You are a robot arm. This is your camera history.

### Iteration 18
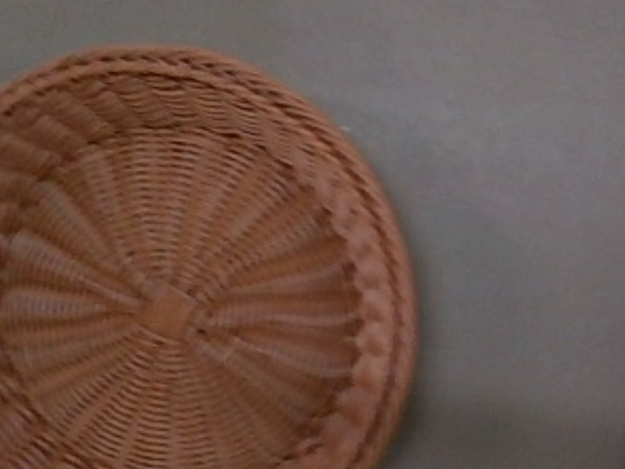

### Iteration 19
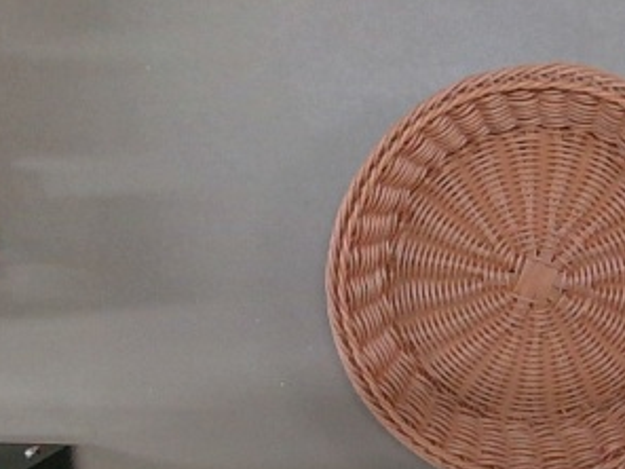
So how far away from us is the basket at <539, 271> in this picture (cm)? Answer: 57.8
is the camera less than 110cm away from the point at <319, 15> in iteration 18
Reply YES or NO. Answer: YES.
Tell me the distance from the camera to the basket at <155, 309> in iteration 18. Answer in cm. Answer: 50.4
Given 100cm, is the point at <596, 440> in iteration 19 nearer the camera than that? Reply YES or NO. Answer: YES.
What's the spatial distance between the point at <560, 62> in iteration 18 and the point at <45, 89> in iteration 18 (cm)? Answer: 28.5
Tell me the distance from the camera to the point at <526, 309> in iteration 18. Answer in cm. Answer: 47.6
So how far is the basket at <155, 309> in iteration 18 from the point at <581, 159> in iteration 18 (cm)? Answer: 26.7
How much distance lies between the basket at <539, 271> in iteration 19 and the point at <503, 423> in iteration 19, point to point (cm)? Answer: 11.6
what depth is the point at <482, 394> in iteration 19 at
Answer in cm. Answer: 59.1
